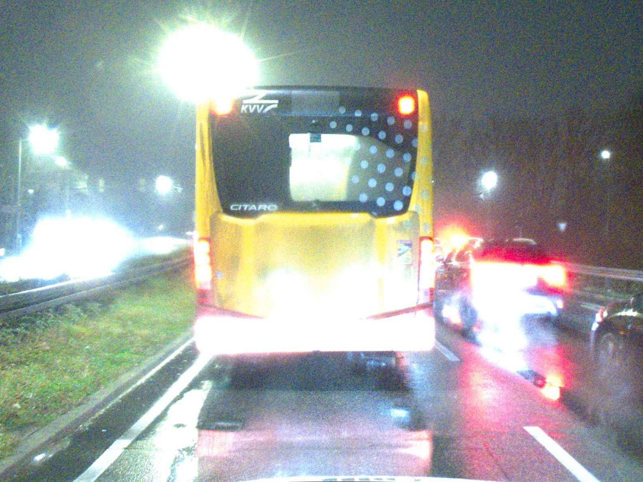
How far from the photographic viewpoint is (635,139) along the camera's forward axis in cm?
3487

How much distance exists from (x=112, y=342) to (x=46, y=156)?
195ft

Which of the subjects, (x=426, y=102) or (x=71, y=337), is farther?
(x=71, y=337)

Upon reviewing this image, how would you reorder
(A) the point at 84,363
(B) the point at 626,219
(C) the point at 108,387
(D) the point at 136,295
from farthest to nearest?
(B) the point at 626,219 > (D) the point at 136,295 > (A) the point at 84,363 > (C) the point at 108,387

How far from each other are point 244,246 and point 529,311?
6.34m

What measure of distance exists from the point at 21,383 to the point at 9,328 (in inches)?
68.6

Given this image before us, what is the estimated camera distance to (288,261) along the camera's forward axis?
6510mm

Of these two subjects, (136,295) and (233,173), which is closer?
(233,173)

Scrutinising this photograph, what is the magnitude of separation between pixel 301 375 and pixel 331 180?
188 centimetres

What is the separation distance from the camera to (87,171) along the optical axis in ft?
220

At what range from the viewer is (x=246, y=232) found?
21.4ft

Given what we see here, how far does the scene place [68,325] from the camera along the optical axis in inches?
353

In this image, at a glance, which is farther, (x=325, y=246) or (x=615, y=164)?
(x=615, y=164)

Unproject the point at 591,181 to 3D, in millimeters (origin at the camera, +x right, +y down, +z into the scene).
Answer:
(15773, -3326, 37442)

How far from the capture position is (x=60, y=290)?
936 centimetres

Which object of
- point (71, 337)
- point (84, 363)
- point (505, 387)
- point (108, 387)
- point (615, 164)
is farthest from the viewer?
point (615, 164)

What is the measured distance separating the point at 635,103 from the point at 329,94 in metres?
34.0

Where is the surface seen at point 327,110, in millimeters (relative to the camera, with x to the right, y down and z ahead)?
(60, -1252, 6526)

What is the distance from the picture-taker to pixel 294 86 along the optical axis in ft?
21.6

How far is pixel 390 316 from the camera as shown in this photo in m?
6.54

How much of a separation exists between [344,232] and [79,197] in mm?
67385

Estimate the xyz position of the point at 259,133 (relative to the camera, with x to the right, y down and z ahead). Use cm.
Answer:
(-62, -102, 650)

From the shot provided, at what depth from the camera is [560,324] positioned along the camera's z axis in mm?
11198
